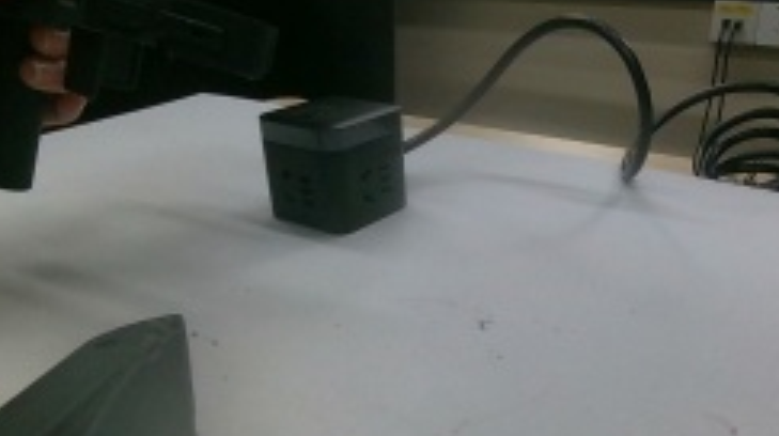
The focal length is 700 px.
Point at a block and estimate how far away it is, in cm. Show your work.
Position in the image: (331, 161)
Edge pixels: (266, 168), (403, 161)
Span in pixels = √((403 − 266)² + (168 − 161)²) = 137 px
Actual span ≈ 7.4 cm
Depth = focal length × actual span / span in pixels = 700 × 7.4 / 137 = 37.8 cm
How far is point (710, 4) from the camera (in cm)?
136.2
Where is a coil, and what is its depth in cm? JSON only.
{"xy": [761, 133], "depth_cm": 46.3}
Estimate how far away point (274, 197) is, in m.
0.38
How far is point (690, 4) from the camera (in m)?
1.38
